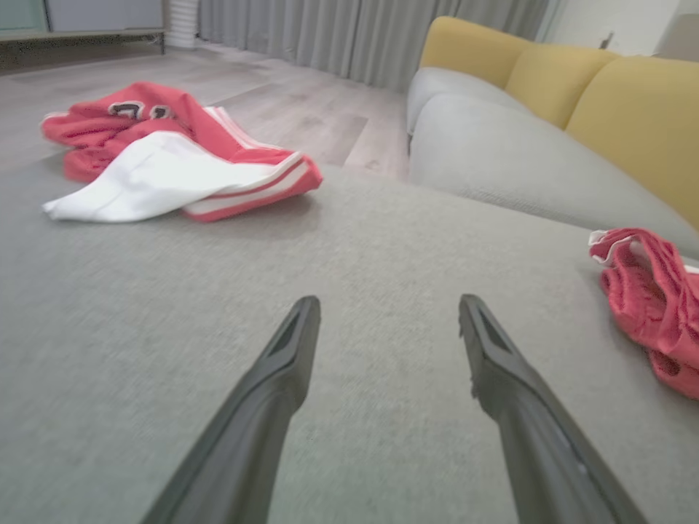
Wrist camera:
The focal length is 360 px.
From this vantage point, how far off is the spot at (461, 447)? -> roughly 15.4 centimeters
Roughly how far is the spot at (9, 25) from the spot at (176, 363) in the actual scene? -> roughly 215.2 centimeters
Find the distance between the spot at (405, 206) and the spot at (26, 63). -> roughly 234.2 centimeters
